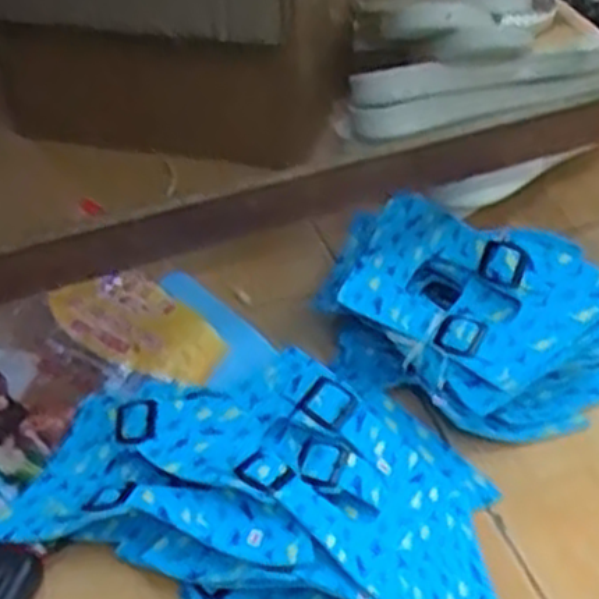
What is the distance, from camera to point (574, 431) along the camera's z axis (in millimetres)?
767

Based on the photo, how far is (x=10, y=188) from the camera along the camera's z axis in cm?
100.7

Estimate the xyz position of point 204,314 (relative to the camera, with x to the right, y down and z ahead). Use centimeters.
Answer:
(-7.2, 1.1, 78.3)

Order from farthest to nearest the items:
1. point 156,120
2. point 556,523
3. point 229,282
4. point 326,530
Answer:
point 156,120
point 229,282
point 556,523
point 326,530

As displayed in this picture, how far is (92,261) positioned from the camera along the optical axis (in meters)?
0.659

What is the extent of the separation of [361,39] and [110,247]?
57.2cm

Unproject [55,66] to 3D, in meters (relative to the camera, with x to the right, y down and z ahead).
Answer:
(-0.229, -0.218, 0.964)

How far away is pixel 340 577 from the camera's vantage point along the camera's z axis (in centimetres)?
61.0

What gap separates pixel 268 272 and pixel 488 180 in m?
0.215

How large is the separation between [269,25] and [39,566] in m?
0.475

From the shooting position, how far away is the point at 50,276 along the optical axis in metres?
0.649

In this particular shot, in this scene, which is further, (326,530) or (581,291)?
(581,291)

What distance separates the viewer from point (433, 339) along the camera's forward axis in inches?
29.05

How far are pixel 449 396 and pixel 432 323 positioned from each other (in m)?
0.053

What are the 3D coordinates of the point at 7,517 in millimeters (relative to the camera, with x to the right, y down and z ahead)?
(-194, 145, 682)

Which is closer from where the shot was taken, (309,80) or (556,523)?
(556,523)

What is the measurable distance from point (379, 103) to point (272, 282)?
0.194 metres

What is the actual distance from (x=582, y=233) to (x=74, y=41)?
492mm

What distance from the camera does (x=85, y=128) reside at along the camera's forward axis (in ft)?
3.268

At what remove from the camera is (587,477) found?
73.6 cm

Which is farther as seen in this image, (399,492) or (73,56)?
(73,56)

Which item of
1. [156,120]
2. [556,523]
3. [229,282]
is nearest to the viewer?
[556,523]

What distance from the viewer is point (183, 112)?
38.45 inches
